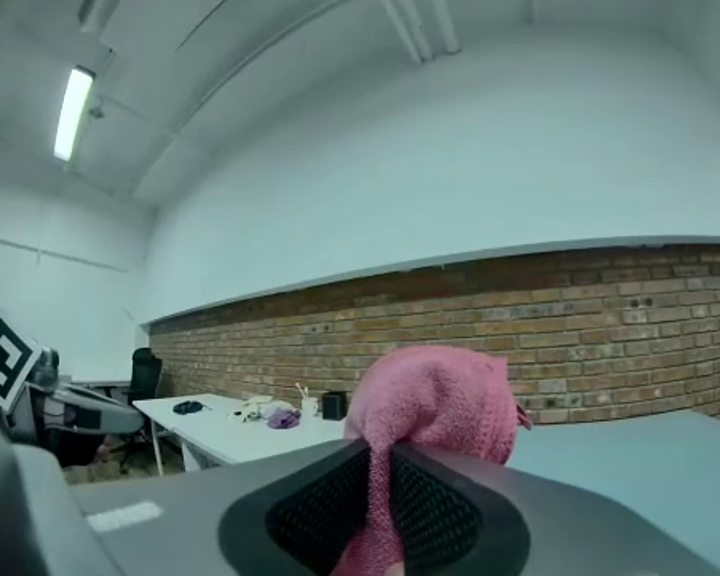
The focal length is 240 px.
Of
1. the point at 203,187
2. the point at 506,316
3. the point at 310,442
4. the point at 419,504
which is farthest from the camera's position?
the point at 203,187

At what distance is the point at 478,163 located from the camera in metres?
0.85

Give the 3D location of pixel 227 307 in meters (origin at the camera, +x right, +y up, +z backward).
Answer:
(-1.002, -0.122, -1.727)

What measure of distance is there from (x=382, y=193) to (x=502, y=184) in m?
0.49

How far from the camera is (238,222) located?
5.328 feet

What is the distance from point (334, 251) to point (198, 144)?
2.29 meters

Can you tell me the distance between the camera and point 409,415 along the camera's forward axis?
96mm

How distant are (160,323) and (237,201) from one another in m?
2.11

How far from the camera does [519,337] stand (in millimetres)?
749

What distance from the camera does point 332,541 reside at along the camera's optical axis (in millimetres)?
62

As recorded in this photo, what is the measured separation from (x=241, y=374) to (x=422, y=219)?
1453 mm

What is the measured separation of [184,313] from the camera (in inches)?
78.75

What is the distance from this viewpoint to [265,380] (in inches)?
53.28

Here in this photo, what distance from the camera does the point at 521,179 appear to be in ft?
2.47

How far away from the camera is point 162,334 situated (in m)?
2.52

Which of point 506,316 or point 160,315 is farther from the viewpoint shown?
point 160,315

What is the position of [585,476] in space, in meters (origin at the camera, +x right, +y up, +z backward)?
(0.477, -0.383, -0.287)

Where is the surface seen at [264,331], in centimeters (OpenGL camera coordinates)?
(-59.8, -25.5, -144.4)

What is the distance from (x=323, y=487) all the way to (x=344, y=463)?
0.53 inches

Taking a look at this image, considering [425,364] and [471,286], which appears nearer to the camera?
[425,364]

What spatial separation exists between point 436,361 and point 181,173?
3.56m

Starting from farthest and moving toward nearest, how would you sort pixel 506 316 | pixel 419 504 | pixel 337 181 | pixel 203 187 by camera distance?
pixel 203 187 → pixel 337 181 → pixel 506 316 → pixel 419 504

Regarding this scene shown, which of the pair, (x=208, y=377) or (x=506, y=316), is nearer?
(x=506, y=316)
